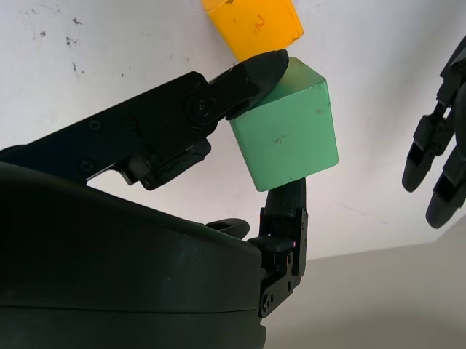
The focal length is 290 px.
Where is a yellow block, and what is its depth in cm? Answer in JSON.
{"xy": [256, 27], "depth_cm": 17.5}
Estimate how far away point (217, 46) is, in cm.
27.6
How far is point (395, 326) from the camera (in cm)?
78.5
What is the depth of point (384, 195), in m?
0.559
